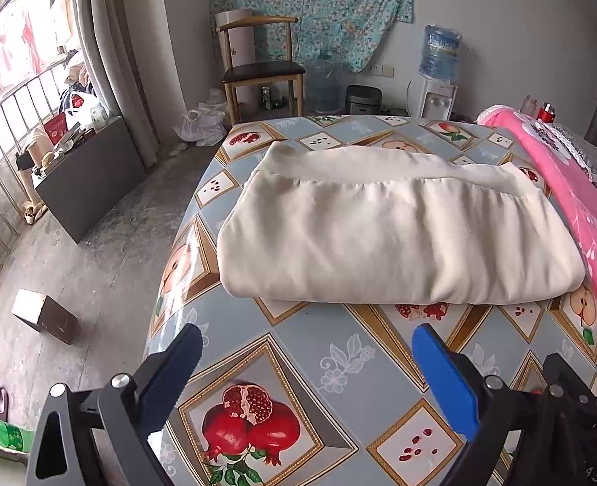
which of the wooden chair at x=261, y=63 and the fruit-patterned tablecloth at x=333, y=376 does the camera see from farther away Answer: The wooden chair.
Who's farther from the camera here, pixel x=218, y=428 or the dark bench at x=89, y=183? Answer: The dark bench at x=89, y=183.
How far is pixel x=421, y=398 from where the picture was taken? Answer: About 7.0 inches.
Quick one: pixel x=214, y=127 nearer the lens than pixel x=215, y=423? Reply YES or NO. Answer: NO.
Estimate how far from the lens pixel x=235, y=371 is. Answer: About 8.1 inches.
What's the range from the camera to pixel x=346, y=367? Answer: About 8.0 inches.
